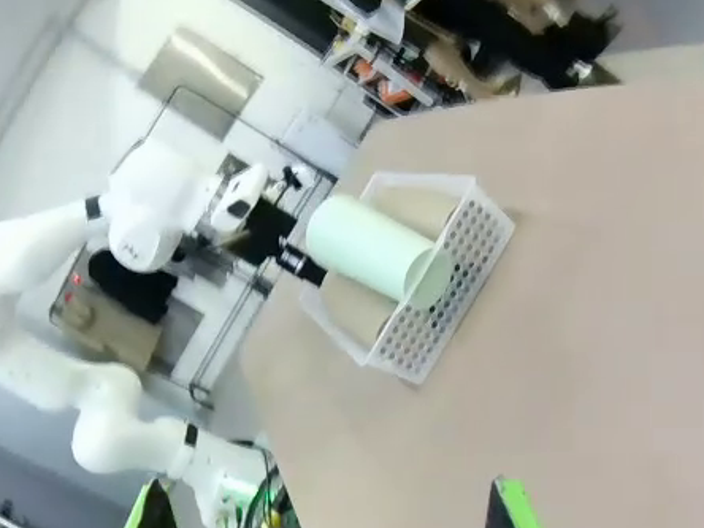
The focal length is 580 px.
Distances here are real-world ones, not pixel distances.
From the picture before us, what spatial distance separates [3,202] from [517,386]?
13.275 feet

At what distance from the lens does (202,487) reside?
102.6cm

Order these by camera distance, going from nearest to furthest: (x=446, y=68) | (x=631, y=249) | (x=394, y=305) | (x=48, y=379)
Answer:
(x=631, y=249) → (x=394, y=305) → (x=48, y=379) → (x=446, y=68)

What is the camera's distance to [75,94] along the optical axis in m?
3.572

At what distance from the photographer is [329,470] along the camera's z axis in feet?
2.072

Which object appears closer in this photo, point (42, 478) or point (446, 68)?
point (446, 68)

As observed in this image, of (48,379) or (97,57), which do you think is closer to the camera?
(48,379)

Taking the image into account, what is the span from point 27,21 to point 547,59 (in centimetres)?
283.3

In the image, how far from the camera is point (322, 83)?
414.1 cm

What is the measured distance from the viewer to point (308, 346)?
2.906 feet

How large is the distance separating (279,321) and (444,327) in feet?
1.790

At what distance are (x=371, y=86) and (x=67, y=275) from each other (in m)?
2.437

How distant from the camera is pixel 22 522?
152.11 inches

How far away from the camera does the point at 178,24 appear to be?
12.248 ft

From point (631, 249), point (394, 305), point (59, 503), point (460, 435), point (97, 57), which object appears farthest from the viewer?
point (59, 503)

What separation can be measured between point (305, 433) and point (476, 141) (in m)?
0.451

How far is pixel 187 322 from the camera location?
4141 mm

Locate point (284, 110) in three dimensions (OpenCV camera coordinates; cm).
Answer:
(-48.2, -112.6, 408.1)

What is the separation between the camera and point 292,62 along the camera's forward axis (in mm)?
4052

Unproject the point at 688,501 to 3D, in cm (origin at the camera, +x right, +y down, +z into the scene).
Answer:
(19.6, 13.1, 27.1)

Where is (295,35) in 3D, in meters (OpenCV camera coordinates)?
(-0.399, -1.691, 4.016)

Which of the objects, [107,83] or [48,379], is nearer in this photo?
[48,379]

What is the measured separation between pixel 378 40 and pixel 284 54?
49.44 inches
